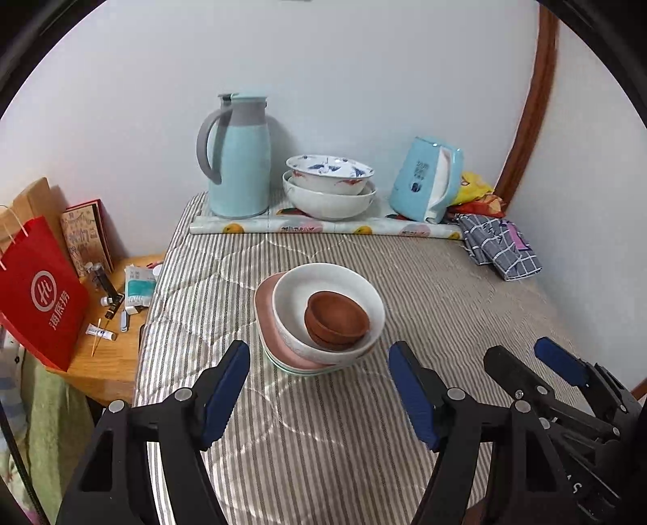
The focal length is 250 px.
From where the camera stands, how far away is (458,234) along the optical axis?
523 millimetres

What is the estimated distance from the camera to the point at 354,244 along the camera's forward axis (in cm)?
45.7

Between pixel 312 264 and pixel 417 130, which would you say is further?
pixel 417 130

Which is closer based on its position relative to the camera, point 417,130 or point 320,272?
point 320,272

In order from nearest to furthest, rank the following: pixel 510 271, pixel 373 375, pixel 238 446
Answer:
pixel 238 446 < pixel 373 375 < pixel 510 271

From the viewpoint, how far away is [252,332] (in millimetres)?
301

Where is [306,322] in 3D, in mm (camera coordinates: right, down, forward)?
(-14, 43, 252)

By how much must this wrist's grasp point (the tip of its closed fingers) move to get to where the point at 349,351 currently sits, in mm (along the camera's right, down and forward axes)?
(30, 35, 107)

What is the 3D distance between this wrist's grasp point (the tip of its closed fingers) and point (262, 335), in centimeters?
13.7

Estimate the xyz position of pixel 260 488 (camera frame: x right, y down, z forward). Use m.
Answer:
(-0.058, 0.203, 0.175)

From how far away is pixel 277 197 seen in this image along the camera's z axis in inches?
21.29

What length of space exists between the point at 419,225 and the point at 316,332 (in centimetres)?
37.6

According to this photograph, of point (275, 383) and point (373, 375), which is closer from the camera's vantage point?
point (275, 383)

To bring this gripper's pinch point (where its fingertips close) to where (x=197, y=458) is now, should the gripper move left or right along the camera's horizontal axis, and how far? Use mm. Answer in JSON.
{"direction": "left", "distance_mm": 34}

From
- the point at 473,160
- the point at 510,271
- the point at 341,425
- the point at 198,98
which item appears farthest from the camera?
the point at 473,160

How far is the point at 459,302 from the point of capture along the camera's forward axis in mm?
394

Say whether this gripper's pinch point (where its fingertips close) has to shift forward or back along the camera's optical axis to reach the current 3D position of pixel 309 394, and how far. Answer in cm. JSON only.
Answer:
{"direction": "forward", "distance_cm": 12.7}

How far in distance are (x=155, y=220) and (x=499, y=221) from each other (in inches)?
35.61

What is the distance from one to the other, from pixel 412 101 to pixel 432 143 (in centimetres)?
14.1

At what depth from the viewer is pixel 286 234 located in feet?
1.465

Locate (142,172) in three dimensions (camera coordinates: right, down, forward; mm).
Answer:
(-420, -257, 438)

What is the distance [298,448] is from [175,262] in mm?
329

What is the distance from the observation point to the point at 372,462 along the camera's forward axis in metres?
0.208

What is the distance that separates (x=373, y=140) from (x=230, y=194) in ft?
1.188

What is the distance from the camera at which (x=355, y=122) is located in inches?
19.14

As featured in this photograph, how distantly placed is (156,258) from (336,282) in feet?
1.821

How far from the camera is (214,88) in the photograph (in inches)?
14.21
